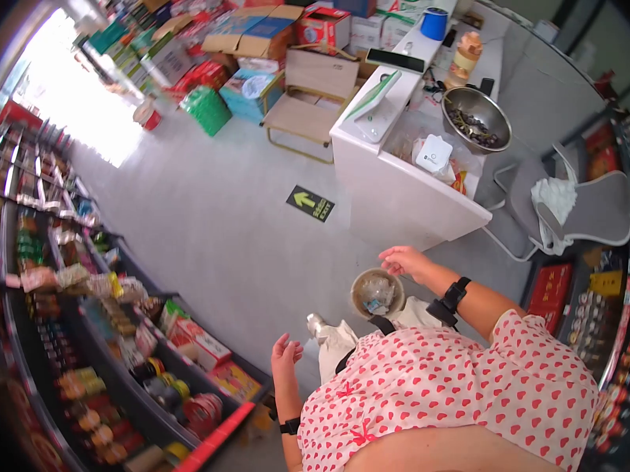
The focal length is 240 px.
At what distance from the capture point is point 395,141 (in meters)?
0.59

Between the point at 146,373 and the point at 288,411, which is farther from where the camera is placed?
the point at 146,373

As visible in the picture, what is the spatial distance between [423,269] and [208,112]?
1.60 meters

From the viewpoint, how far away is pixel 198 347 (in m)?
1.05

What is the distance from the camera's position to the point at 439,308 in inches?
16.70

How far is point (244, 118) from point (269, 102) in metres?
0.33

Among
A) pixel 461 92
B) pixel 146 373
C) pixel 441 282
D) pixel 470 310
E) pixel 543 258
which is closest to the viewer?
pixel 470 310

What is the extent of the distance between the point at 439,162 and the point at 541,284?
3.741 ft

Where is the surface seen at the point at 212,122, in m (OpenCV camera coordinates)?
(-0.718, -0.789, 1.438)

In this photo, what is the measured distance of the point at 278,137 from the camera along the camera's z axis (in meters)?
1.51

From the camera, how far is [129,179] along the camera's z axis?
1572 millimetres

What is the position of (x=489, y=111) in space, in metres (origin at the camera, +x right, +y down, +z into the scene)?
(0.533, -0.403, 0.533)

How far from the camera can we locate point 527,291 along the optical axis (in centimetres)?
101.3

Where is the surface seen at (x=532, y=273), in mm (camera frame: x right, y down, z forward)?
(1353, 219, 1039)

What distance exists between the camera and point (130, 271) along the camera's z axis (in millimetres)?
1357

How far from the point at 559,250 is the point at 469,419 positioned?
104.7 cm

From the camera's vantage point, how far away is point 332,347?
81.1 centimetres

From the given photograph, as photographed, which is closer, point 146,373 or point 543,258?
point 146,373

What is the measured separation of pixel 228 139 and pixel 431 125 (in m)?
1.41

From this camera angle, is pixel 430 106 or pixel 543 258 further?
pixel 543 258

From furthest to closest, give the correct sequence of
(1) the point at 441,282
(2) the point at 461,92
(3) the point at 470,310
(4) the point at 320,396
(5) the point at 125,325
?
(5) the point at 125,325, (2) the point at 461,92, (1) the point at 441,282, (3) the point at 470,310, (4) the point at 320,396

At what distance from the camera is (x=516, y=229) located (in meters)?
1.13

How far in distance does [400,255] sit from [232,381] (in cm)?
103.3
